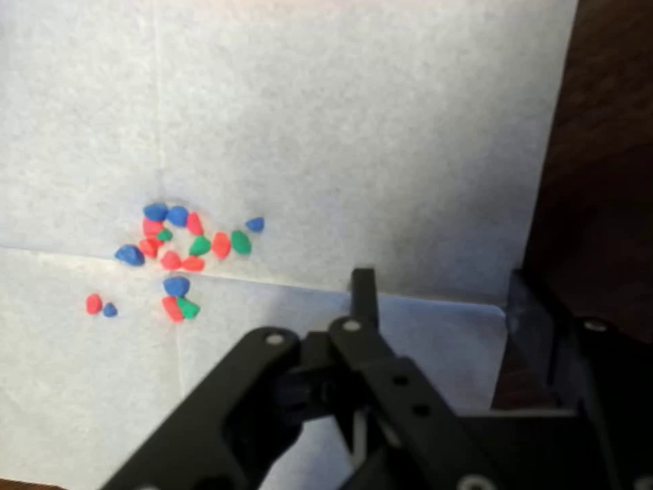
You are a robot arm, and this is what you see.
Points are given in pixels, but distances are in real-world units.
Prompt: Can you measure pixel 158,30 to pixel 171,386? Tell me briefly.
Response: My estimate is 132 mm.

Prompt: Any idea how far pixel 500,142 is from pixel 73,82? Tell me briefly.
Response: About 137 mm, straight-line.

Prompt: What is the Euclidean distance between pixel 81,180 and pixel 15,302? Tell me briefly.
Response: I get 63 mm.

